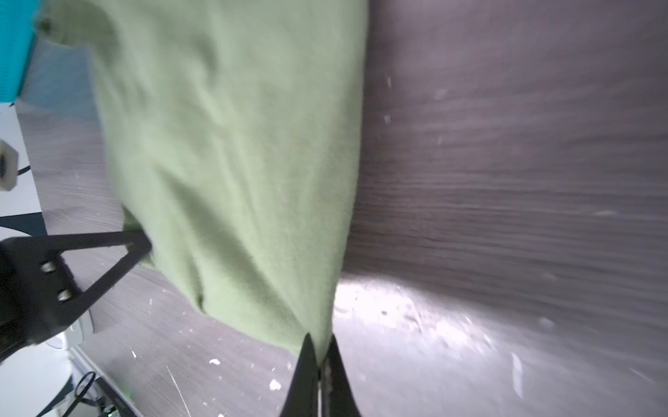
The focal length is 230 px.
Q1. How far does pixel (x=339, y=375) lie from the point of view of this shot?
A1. around 7.2 centimetres

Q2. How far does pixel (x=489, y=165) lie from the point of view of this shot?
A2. around 8.6 centimetres

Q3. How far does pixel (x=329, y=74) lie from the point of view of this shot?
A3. around 9.6 centimetres

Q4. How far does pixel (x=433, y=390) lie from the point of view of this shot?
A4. around 11.4 centimetres

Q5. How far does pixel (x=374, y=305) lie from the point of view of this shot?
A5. around 12.2 centimetres

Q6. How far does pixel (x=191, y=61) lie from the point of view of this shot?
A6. around 11.5 centimetres

